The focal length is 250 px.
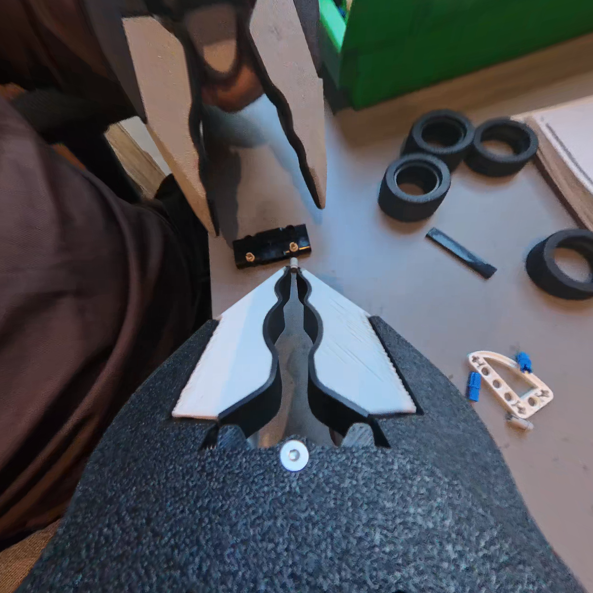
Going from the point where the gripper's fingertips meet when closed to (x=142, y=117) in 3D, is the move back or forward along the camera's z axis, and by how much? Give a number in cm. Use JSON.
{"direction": "back", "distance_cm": 2.9}

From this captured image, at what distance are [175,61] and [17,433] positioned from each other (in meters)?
0.221

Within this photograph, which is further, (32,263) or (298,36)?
(32,263)

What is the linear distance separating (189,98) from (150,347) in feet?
0.612

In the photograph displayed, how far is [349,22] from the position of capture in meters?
0.158

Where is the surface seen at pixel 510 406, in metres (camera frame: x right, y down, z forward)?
(0.117, 0.060, 0.136)

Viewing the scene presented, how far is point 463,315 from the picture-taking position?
6.20 inches

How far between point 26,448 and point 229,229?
191mm

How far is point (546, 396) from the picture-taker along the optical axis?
136 millimetres

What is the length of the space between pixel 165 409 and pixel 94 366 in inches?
6.44

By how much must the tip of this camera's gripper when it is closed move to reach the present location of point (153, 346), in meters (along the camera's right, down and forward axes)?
(-0.126, 0.058, 0.068)

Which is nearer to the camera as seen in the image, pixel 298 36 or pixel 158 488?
pixel 158 488

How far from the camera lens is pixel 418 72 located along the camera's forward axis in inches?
8.00

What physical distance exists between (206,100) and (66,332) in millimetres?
187

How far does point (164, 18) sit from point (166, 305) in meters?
0.195

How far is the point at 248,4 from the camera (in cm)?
12.7

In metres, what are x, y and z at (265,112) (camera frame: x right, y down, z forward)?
(-0.030, -0.176, 0.238)

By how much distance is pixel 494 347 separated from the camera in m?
0.149

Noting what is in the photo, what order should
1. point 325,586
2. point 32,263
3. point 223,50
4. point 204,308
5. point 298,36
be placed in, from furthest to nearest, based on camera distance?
1. point 204,308
2. point 32,263
3. point 223,50
4. point 298,36
5. point 325,586

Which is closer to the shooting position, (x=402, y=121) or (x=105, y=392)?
(x=105, y=392)

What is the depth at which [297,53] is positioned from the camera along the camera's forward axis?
123mm

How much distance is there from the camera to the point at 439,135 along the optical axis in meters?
0.193

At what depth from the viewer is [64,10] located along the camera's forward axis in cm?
18.9

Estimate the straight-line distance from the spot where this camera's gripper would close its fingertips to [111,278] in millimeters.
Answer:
157

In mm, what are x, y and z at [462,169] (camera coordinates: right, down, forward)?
(127, -97, 190)

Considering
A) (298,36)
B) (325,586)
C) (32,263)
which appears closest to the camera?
(325,586)

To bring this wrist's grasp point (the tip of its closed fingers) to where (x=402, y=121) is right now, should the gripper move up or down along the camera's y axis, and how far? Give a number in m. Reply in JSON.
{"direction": "up", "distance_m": 0.135}
